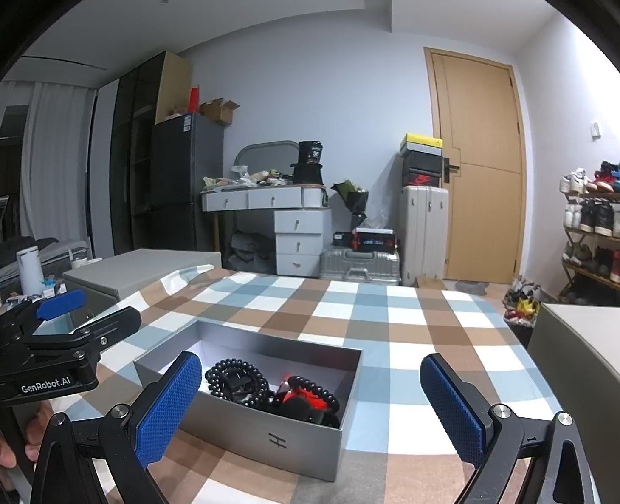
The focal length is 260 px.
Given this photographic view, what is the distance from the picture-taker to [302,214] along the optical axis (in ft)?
5.753

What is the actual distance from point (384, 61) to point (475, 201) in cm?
144.3

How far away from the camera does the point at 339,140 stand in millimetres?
2030

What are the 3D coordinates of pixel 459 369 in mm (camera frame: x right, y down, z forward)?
(182, 137, 256)

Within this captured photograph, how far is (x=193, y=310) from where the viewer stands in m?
0.436

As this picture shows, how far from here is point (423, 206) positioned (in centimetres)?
150.9

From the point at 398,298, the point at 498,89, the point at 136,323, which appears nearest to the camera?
the point at 136,323

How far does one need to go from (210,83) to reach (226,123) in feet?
1.999

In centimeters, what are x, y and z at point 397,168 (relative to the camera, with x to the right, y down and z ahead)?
(70.4, -68.9, 197.4)

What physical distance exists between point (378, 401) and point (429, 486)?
0.108 m

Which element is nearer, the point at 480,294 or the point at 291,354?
the point at 291,354

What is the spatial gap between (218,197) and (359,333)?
1.778 m

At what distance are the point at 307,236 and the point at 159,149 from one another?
1.521 meters

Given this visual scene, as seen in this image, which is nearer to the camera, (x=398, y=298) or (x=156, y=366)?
(x=156, y=366)

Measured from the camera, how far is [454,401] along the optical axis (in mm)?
67

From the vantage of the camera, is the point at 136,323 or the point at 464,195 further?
the point at 464,195

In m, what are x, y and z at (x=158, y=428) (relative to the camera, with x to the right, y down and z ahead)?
(-0.049, 0.054, 0.059)

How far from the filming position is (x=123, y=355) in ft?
0.898

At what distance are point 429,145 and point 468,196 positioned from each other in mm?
658

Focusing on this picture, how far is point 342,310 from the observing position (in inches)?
17.45

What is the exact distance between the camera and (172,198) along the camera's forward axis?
1.940 metres

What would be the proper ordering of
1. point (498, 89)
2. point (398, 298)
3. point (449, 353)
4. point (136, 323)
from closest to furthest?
point (136, 323) < point (449, 353) < point (398, 298) < point (498, 89)

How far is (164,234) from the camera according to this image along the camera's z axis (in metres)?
2.032
